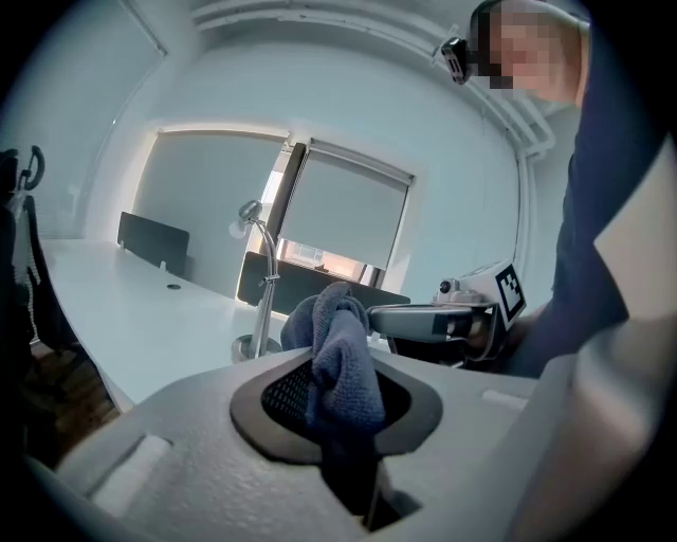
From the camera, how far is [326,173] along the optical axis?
90.7cm

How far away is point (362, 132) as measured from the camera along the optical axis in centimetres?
72.2

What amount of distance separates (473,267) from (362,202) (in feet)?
2.812

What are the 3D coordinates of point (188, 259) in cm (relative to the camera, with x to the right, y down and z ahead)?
(-91.8, -5.8, 77.4)

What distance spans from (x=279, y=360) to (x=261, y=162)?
108.6cm

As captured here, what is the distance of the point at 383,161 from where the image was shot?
0.898m

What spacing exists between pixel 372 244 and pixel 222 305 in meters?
0.866

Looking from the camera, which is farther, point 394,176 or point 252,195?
point 394,176

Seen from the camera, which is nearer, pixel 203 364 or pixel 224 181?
pixel 203 364

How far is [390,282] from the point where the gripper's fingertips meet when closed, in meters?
0.867

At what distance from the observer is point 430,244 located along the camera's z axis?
815 millimetres

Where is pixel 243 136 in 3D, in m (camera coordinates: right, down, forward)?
(-0.612, -0.872, 0.771)

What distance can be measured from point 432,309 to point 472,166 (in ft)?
4.466

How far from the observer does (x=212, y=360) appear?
31.5cm

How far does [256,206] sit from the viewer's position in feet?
1.254

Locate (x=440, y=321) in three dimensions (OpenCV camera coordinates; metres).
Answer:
(0.094, 0.048, 0.128)

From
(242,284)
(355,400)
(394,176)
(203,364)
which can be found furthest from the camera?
(394,176)

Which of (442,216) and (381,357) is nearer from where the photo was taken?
(381,357)

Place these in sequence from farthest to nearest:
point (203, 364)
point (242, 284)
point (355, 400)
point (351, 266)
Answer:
1. point (351, 266)
2. point (242, 284)
3. point (203, 364)
4. point (355, 400)

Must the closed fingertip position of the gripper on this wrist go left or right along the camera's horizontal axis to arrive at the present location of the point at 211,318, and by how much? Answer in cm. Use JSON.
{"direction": "left", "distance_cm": 47.0}

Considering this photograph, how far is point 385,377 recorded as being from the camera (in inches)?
2.72

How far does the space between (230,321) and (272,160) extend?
898 mm

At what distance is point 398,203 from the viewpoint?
96.7 centimetres

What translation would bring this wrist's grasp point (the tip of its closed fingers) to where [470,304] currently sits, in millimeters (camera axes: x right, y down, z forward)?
(127, -18, 24)

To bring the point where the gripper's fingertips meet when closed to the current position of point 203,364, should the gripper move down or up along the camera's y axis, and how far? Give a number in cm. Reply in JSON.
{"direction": "down", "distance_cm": 18.2}

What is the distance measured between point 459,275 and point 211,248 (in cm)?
152.3

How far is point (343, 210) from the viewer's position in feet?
3.065
